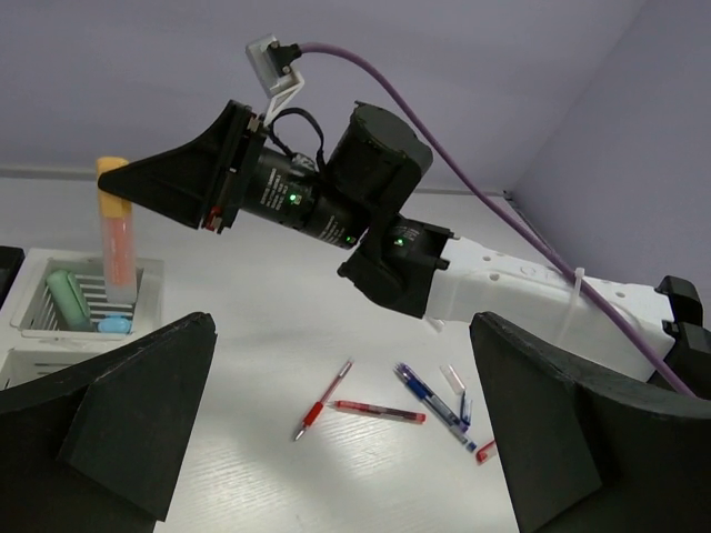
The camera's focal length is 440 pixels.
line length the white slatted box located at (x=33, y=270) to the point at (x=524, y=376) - 39.5 cm
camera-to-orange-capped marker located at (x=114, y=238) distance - 33.6 cm
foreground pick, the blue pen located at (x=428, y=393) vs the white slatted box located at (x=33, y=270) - the white slatted box
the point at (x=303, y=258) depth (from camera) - 65.4 cm
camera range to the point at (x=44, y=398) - 7.6 cm
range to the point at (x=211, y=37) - 57.8 cm
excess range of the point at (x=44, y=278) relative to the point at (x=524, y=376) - 25.2 cm
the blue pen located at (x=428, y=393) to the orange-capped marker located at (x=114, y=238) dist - 39.8 cm
